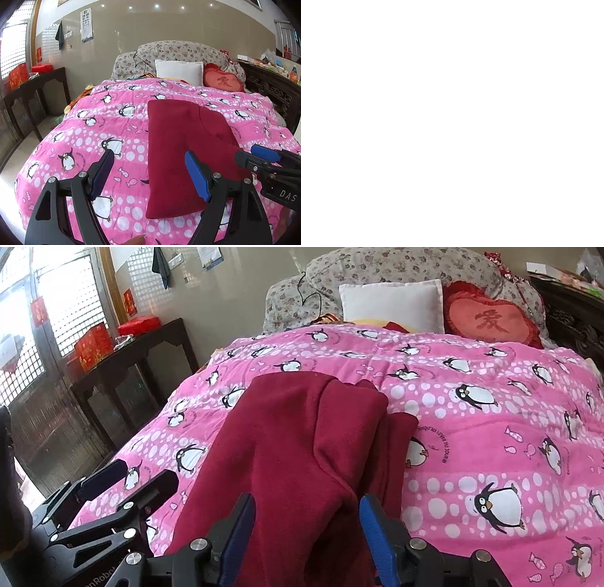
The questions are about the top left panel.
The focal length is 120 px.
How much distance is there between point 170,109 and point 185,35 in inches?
48.26

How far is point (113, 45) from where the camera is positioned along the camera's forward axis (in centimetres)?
109.8

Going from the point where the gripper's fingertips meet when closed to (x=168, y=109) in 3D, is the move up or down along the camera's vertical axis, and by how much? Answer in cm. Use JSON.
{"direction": "up", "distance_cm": 6.8}

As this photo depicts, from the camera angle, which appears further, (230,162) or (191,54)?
(191,54)

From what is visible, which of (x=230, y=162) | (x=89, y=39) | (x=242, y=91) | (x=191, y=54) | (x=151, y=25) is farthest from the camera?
(x=89, y=39)

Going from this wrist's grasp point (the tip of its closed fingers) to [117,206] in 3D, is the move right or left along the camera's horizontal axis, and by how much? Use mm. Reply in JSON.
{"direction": "left", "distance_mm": 51}

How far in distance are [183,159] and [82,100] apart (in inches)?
18.23

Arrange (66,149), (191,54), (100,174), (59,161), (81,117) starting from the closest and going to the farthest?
(100,174)
(59,161)
(66,149)
(81,117)
(191,54)

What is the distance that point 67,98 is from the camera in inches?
58.28

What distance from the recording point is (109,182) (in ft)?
0.60

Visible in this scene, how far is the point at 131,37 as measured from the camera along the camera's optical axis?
1037 mm

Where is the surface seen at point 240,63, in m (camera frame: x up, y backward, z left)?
(0.771, -0.991, -1.167)

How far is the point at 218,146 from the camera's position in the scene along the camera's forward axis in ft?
0.57

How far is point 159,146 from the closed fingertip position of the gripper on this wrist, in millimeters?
61

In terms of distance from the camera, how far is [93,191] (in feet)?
0.20

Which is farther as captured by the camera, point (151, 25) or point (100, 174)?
point (151, 25)

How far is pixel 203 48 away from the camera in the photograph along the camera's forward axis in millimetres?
834

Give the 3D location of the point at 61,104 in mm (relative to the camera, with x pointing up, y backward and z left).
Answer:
(316, -1538, 1473)

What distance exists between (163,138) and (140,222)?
14.5 centimetres

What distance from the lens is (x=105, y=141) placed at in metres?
0.26

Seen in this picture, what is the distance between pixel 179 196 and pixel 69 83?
1.90 meters

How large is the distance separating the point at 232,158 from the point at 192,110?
0.15m

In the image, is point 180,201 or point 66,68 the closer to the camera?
point 180,201

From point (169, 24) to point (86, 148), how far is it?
138.5 centimetres

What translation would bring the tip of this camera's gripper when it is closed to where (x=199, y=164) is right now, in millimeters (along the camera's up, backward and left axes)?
(-1, 41, -44)

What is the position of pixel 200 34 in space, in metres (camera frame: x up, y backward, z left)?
(1.008, -0.932, -0.589)

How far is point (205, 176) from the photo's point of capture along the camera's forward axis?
2.88 inches
